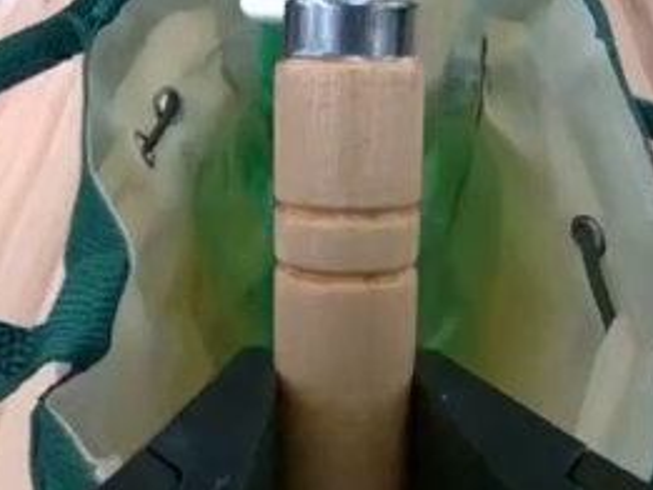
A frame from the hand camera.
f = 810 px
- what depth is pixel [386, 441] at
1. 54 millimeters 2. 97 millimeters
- 2
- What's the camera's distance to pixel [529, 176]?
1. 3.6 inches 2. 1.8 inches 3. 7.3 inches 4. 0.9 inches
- 3
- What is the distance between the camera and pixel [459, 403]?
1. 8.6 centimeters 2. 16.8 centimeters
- 1
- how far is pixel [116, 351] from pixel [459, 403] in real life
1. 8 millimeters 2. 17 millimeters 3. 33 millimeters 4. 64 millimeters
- 4
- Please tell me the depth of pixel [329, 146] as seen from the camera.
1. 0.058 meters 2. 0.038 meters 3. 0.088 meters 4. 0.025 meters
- 3
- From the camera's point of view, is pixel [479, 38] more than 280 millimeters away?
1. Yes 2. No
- 2
